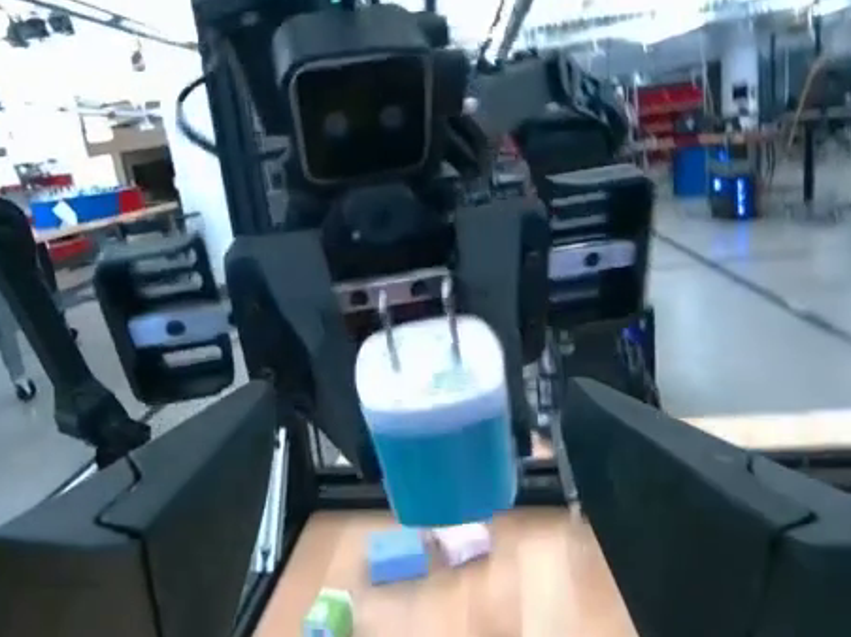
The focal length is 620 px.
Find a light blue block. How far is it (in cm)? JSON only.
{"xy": [399, 562], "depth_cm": 58.6}
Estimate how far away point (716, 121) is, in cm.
578.1
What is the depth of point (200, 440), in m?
0.081
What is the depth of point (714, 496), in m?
0.067
